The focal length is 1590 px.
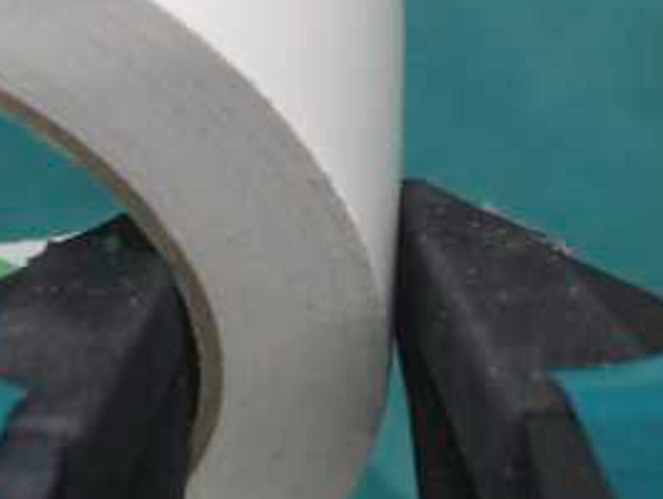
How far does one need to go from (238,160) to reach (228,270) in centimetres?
1.3

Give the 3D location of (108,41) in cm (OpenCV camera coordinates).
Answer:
(-1.5, -1.4, 10.6)

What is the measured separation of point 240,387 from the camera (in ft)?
0.451

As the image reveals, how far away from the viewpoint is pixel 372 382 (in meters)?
0.136

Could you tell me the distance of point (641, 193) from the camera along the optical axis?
372 millimetres

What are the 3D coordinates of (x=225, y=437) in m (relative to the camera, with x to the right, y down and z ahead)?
(-0.010, 0.017, 0.143)

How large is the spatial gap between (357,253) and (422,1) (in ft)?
0.908

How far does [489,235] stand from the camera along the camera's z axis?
5.00 inches

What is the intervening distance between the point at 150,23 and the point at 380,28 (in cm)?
4.2

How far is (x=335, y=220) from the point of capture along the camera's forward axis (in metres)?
0.119

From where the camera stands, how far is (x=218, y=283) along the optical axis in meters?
0.126

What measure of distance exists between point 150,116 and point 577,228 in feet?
0.899

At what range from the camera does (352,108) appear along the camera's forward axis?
0.126 meters

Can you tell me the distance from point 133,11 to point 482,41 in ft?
0.947

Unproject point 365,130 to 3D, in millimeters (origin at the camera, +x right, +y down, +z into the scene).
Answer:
(3, -10, 128)

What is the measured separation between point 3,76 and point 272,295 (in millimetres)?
29

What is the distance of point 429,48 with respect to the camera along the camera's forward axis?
15.35 inches

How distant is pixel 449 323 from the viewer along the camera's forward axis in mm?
113
